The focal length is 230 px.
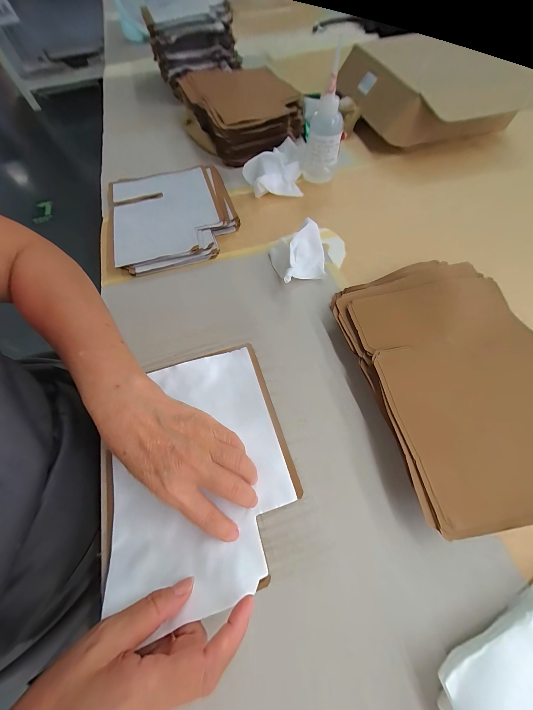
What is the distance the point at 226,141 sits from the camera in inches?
18.04

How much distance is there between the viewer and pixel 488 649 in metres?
0.18

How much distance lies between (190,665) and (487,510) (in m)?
0.26

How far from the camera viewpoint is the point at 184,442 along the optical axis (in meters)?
0.20

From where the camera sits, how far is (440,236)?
0.50m

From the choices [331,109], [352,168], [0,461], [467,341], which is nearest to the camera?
[0,461]

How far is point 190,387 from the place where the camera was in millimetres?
285

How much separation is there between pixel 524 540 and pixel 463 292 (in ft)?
0.87

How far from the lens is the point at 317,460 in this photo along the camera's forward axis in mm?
257

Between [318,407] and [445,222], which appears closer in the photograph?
[318,407]

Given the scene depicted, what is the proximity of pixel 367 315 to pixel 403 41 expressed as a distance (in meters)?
0.70

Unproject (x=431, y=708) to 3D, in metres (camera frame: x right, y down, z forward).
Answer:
(0.128, 0.273, 0.178)

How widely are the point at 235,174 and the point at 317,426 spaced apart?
51.6 centimetres

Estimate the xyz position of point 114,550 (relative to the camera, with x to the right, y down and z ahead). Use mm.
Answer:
(-141, 181, 214)

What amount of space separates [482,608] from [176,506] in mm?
277

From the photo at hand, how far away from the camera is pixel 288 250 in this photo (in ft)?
1.24

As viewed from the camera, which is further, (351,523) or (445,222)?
(445,222)

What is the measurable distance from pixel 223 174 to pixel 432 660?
730 mm

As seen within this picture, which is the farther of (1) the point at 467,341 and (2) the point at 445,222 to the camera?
(2) the point at 445,222

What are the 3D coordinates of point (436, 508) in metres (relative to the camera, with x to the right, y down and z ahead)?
(0.154, 0.139, 0.209)

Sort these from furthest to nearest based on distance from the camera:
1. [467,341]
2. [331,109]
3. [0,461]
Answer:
[331,109] → [467,341] → [0,461]

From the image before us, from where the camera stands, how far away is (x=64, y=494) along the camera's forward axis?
0.25 meters

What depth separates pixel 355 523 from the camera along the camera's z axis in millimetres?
228
